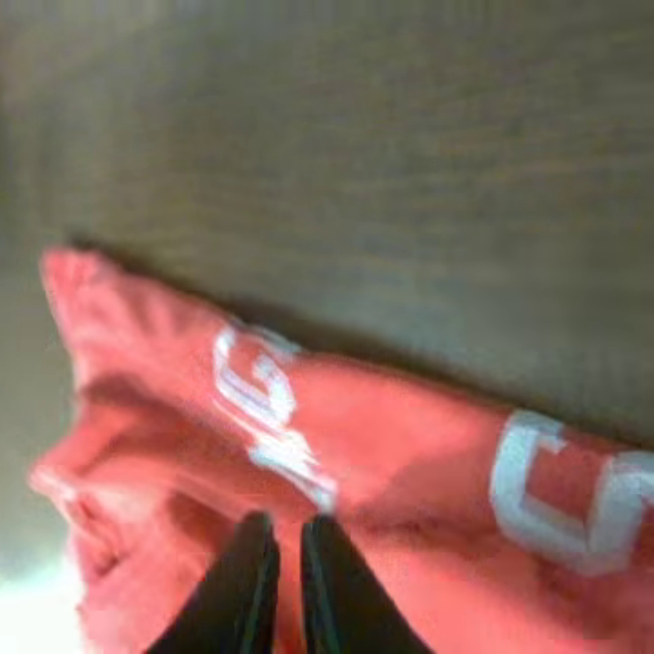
Q: If you want to line up with the lettering at 620,509, is it a left or a right move?
(A) left
(B) right
A: B
Q: What distance along the pointing axis separates the jaws from the lettering at 620,509?
(A) 1.7 centimetres
(B) 3.4 centimetres
A: A
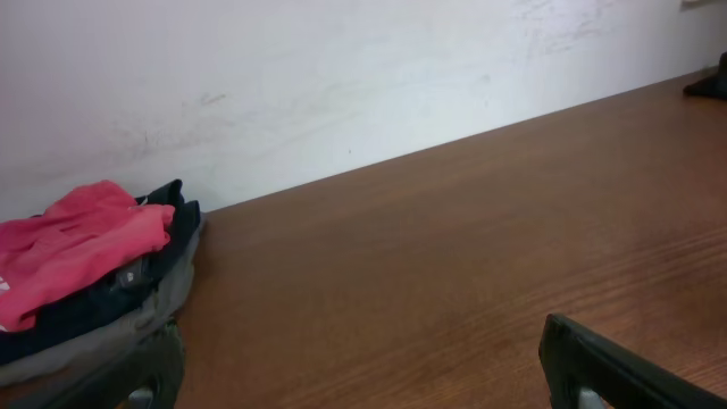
Q: If you want to line up with the shirt at 68,256, is it a left or a right move?
(A) left
(B) right
A: A
Q: What distance along the pointing axis separates the jaws from the shirt at 68,256?
(A) 155.6 centimetres
(B) 43.6 centimetres
(C) 82.4 centimetres
(D) 23.1 centimetres
A: D
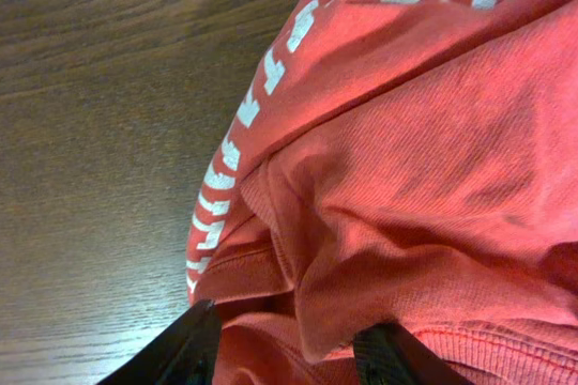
Q: If you want to line up with the white lettering at 226,183, is it a left or a right move?
(A) right
(B) left
A: B
Q: What distance along the pointing axis separates the jaws from the white lettering at 226,183?
(A) 2.5 centimetres
(B) 5.9 centimetres
(C) 9.0 centimetres
(D) 3.8 centimetres
A: D
